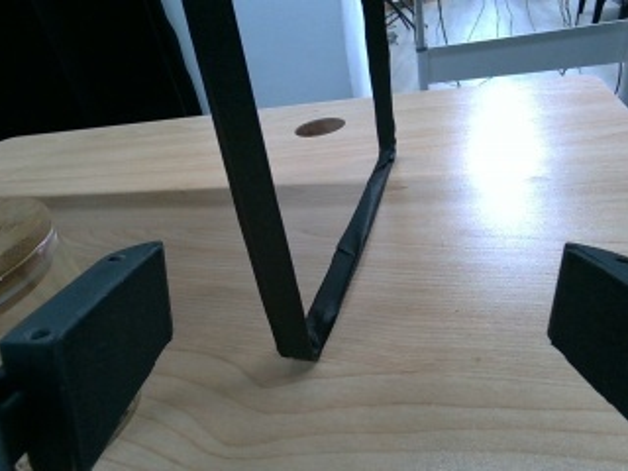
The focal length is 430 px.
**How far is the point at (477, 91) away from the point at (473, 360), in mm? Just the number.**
337

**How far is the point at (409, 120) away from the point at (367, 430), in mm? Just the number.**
301

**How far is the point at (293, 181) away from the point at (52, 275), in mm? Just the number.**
203

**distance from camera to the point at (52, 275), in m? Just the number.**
0.138

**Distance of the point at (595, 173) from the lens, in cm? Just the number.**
24.7

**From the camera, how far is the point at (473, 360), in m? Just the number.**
0.157

